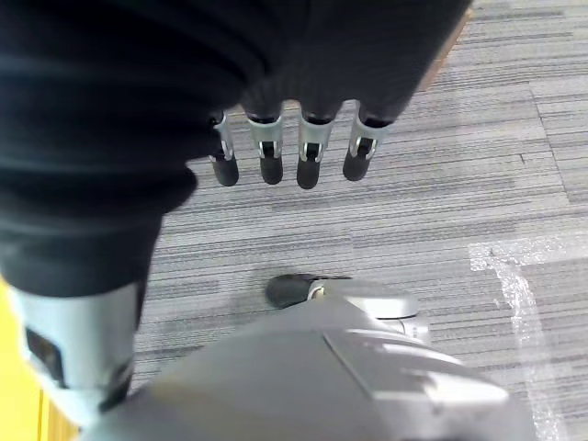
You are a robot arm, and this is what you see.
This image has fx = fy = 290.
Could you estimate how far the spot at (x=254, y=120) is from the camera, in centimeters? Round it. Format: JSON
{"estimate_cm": 17}

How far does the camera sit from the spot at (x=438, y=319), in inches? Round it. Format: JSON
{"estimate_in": 23}

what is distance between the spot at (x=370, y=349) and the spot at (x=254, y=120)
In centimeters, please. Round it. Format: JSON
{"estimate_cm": 15}

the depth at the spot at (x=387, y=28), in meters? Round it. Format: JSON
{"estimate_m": 0.07}

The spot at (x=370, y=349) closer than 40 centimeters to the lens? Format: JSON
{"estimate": true}

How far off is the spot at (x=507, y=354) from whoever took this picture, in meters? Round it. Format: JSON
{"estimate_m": 0.56}

